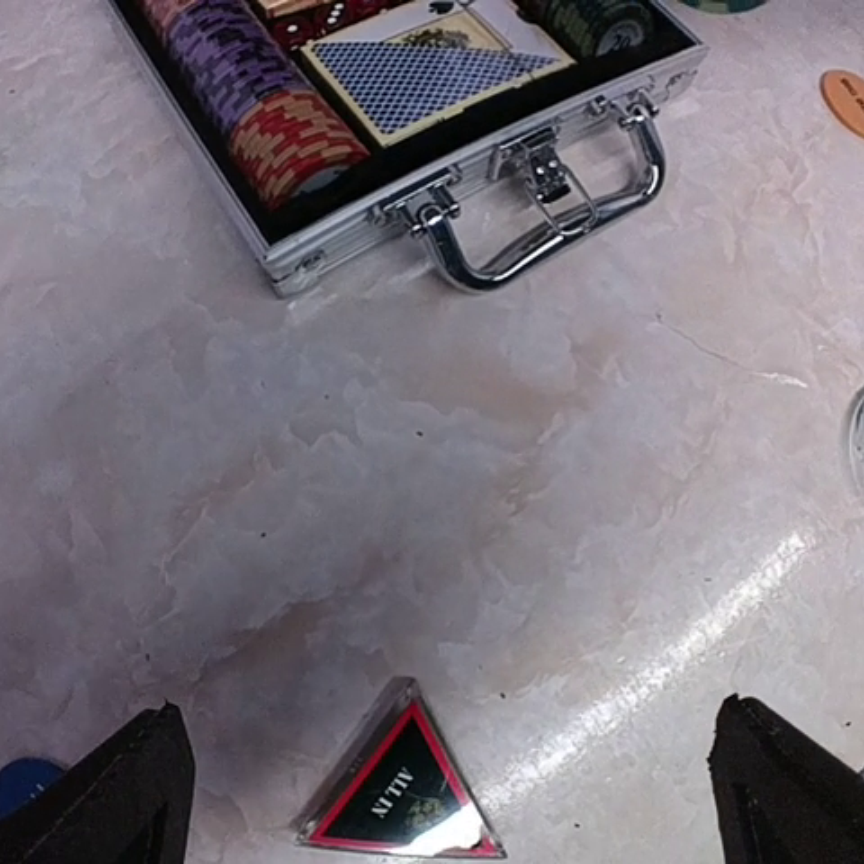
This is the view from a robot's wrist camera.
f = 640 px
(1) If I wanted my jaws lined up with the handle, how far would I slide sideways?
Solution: left 4 mm
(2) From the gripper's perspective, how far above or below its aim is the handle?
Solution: up 61 mm
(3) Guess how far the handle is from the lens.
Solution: approximately 201 mm
